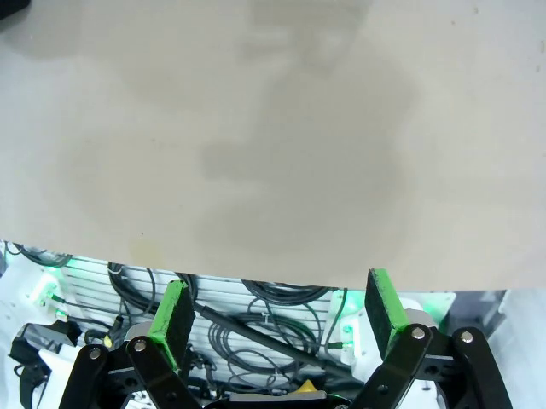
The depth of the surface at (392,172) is 25 cm.
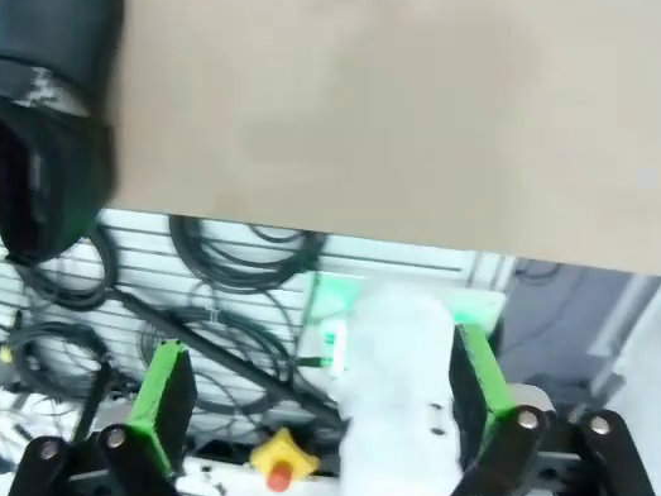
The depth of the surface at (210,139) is 30 cm.
